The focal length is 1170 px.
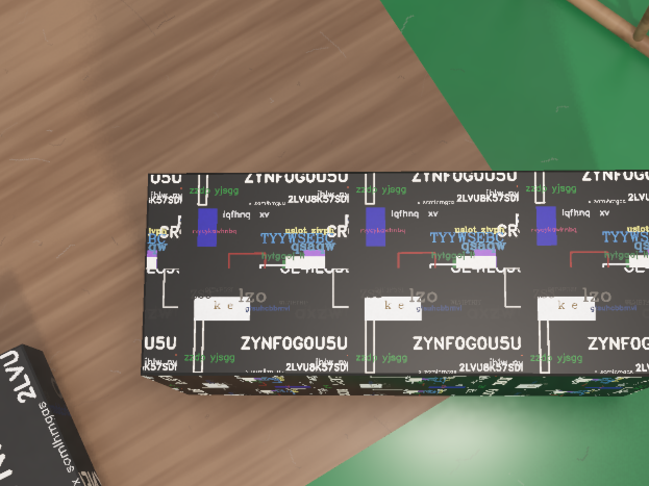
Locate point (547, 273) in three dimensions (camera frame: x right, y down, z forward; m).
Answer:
(0.067, 0.009, 0.352)

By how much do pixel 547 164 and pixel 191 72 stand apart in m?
0.144

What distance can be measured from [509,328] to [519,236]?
0.092 feet

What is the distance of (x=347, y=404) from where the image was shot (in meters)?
0.435

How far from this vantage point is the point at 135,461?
435 mm

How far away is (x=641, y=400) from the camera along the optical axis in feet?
1.411

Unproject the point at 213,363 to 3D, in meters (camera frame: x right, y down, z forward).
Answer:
(-0.034, 0.036, 0.353)

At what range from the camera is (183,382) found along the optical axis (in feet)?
1.245

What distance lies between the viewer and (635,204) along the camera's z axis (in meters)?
0.355

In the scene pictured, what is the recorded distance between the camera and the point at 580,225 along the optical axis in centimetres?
35.5

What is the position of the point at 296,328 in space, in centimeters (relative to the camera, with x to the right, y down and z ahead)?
(-0.8, 2.6, 35.3)

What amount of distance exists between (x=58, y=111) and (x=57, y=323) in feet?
0.277

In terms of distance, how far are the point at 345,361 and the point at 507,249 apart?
6.0cm

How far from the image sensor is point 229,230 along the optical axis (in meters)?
0.360

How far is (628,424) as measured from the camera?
42.9 cm

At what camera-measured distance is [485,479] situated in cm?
42.8

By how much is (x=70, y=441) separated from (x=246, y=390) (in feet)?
0.218
